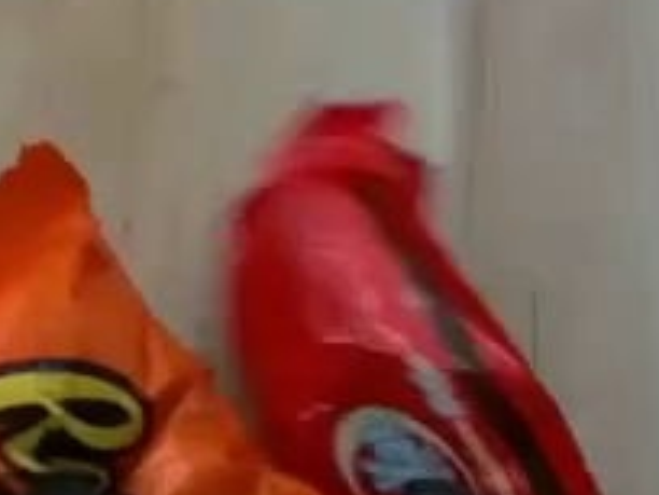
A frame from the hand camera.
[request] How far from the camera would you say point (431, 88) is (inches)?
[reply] 6 in.
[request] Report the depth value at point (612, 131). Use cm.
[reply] 17 cm.
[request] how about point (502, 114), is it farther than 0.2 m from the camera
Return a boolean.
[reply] False
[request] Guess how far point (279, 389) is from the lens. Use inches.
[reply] 4 in.
